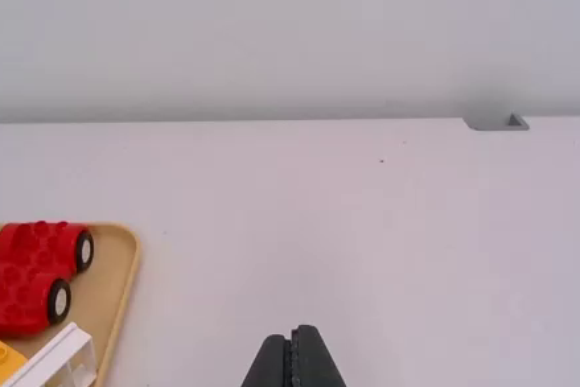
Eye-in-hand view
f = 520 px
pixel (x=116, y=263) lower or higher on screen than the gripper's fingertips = Higher.
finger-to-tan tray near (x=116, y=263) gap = 30.2 centimeters.
